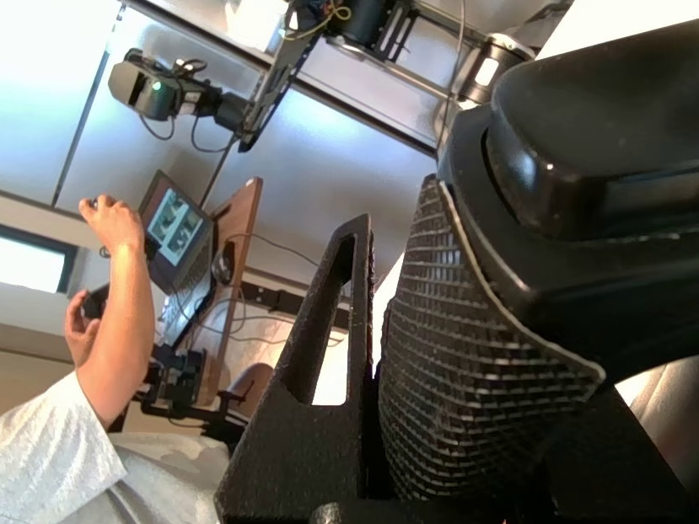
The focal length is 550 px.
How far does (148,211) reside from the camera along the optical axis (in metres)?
1.485

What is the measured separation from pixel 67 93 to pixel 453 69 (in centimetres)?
97.3

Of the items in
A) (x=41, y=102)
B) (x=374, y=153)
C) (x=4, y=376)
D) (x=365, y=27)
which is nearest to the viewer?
(x=365, y=27)

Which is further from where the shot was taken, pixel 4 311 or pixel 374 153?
pixel 4 311

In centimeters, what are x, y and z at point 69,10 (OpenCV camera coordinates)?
(-65.6, -59.1, 132.0)

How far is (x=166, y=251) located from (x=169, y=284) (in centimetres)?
8.9

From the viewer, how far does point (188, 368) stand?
118.6cm

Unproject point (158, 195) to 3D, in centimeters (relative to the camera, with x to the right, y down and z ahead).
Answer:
(-48.7, -17.1, 143.3)

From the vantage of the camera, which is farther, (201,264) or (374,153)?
(374,153)

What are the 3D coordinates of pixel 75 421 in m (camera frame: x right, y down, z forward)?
(-0.411, 0.240, 0.843)

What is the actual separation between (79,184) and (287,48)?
0.771 m

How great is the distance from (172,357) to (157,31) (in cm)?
79.6

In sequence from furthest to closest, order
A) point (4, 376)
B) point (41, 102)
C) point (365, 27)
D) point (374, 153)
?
point (4, 376) → point (374, 153) → point (41, 102) → point (365, 27)

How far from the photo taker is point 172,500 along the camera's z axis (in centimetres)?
94.7

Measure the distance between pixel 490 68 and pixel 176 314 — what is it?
0.935 meters

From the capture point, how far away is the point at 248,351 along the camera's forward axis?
1.744 m

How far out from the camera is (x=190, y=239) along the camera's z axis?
1421mm

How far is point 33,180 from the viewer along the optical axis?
1.537 m

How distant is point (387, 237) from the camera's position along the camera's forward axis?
1.890 m

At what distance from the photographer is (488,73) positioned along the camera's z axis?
1151 millimetres

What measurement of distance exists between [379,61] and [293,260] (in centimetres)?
74.0

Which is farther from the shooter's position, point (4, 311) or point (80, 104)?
point (4, 311)

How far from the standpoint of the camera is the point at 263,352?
5.790 ft
